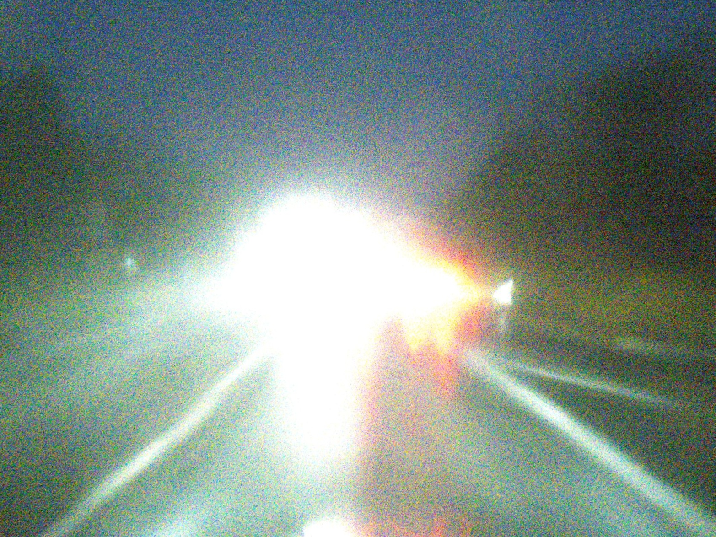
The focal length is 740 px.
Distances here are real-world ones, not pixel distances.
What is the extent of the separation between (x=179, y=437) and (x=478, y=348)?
313 inches

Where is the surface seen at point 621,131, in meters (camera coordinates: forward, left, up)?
(34.70, -12.53, 6.24)

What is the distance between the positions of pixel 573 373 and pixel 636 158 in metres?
26.6

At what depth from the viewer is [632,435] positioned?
621cm

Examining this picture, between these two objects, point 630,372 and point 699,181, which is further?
point 699,181

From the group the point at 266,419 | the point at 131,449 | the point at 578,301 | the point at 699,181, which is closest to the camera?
the point at 131,449

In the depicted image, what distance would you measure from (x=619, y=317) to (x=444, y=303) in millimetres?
11107

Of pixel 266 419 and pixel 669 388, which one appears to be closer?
pixel 266 419

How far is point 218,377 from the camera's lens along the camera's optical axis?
370 inches

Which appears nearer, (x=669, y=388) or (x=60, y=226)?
(x=669, y=388)

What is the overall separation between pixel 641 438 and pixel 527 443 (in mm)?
935

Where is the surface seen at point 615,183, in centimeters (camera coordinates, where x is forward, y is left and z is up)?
(3408, -1202, 380)

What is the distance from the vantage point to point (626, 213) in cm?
3336

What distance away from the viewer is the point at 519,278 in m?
32.5

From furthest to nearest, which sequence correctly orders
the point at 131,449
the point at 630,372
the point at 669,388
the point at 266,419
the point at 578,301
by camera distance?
the point at 578,301
the point at 630,372
the point at 669,388
the point at 266,419
the point at 131,449

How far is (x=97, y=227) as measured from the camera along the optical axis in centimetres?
3254

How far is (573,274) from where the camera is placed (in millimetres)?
37483

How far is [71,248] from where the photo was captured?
4925 cm

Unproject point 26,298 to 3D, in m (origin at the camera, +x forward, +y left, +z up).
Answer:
(23.73, 10.47, -0.92)

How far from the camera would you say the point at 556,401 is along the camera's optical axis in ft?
26.8

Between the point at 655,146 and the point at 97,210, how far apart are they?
83.4ft

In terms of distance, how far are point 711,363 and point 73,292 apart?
796 inches

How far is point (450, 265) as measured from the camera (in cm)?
3490
